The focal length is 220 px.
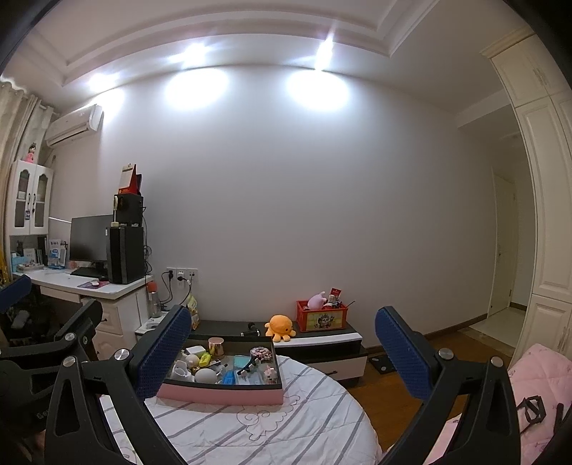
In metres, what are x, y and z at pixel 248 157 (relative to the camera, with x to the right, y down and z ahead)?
(-0.242, -0.636, 1.512)

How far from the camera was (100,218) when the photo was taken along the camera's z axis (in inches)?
48.59

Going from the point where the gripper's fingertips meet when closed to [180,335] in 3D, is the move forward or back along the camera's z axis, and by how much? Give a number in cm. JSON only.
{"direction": "back", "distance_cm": 3.5}

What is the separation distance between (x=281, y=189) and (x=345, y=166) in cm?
55.3

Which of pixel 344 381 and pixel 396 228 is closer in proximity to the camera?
pixel 344 381

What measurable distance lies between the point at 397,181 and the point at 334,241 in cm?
80.0

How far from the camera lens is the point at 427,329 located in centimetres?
178.3

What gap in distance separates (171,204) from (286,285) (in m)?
1.037

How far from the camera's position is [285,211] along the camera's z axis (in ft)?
5.117

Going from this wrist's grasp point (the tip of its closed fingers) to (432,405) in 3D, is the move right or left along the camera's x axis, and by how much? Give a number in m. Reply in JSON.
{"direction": "right", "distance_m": 0.046}

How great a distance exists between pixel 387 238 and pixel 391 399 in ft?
4.068

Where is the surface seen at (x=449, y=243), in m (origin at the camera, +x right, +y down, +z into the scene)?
(1.708, -0.022, 1.766)

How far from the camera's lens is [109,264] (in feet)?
3.581

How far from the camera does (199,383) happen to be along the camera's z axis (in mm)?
352

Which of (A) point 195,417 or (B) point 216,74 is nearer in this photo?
(A) point 195,417

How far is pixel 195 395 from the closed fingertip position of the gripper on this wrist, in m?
0.391

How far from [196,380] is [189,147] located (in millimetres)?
1575

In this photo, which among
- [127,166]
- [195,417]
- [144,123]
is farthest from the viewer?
[144,123]

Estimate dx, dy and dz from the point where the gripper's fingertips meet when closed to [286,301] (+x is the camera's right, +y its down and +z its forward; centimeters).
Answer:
(3.9, 37.6, 145.8)

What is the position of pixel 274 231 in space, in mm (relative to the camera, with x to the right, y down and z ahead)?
(-50, -93, 1556)

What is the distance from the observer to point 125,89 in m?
1.336

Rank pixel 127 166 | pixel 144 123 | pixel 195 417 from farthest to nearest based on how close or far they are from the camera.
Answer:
pixel 144 123, pixel 127 166, pixel 195 417

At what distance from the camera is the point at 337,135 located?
158.4cm

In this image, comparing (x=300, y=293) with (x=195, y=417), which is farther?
(x=300, y=293)

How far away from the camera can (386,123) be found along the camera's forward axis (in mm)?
1631

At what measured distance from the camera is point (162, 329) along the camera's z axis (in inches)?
3.23

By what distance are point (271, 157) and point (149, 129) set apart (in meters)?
1.073
